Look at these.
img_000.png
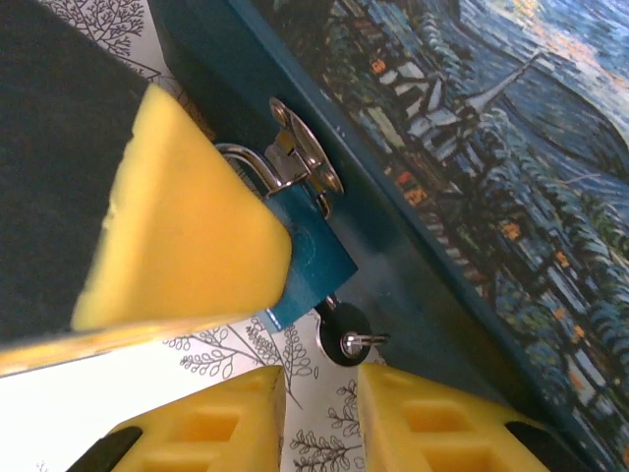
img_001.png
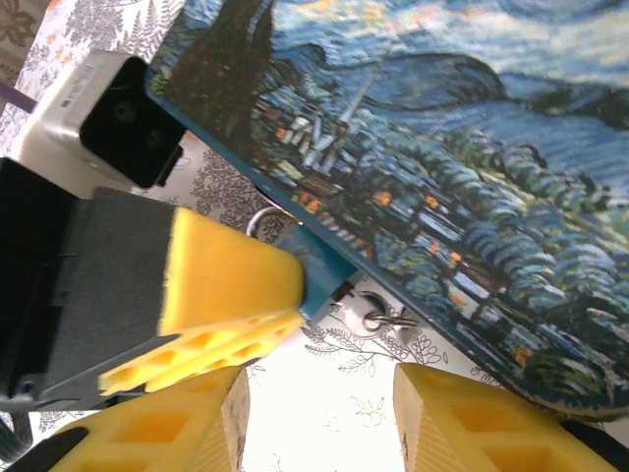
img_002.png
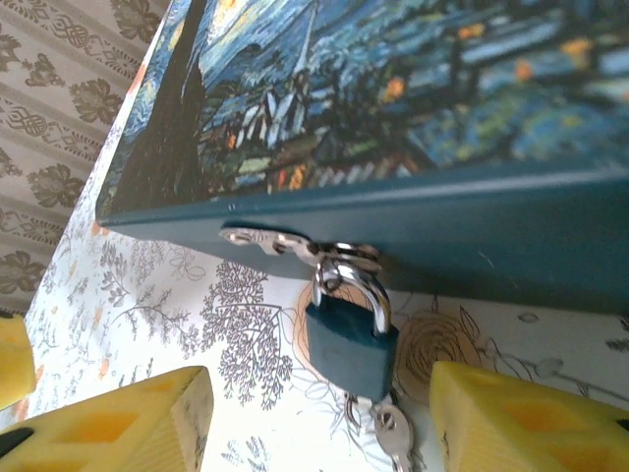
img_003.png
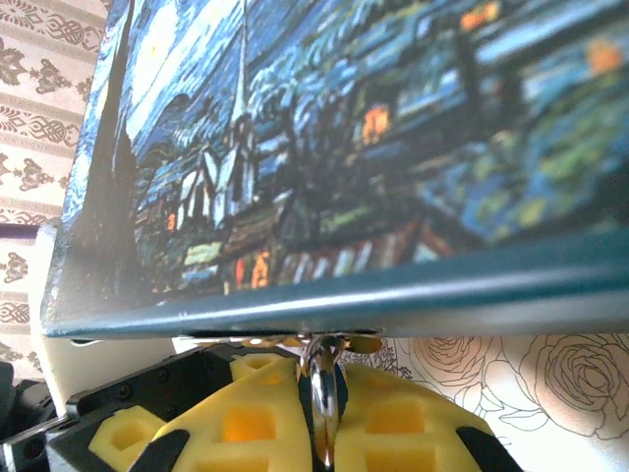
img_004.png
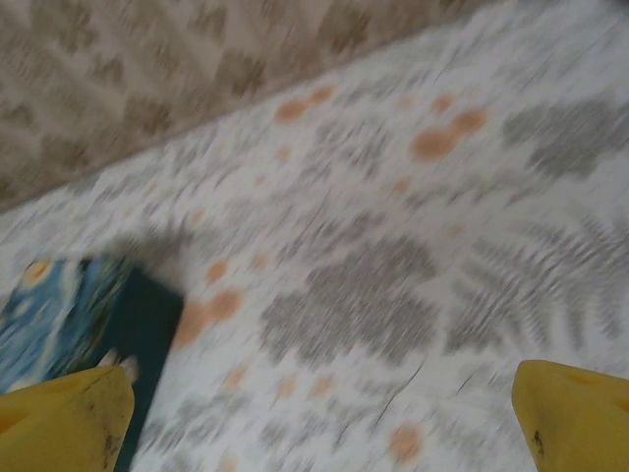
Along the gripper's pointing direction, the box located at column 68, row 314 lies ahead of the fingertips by 17.7 centimeters.
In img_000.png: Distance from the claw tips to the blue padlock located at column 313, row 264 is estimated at 3.0 centimeters.
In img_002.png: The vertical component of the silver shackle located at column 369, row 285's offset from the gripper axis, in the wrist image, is 2.6 centimeters up.
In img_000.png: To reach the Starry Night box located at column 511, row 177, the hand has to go right.
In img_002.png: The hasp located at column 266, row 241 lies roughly 4.1 centimeters from the fingertips.
